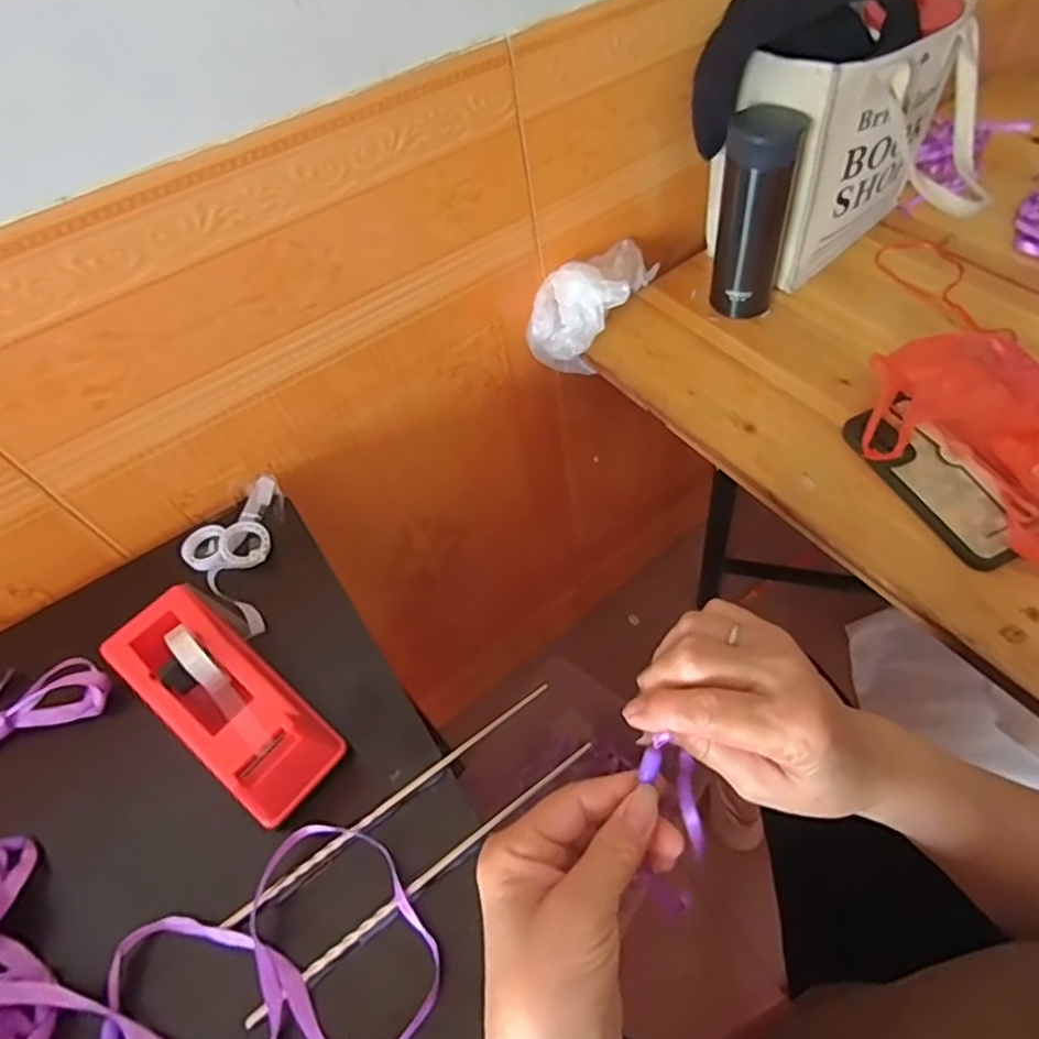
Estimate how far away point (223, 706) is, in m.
0.383
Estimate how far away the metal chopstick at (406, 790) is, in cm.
40.4
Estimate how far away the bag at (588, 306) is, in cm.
70.4
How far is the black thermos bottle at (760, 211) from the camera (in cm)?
64.0
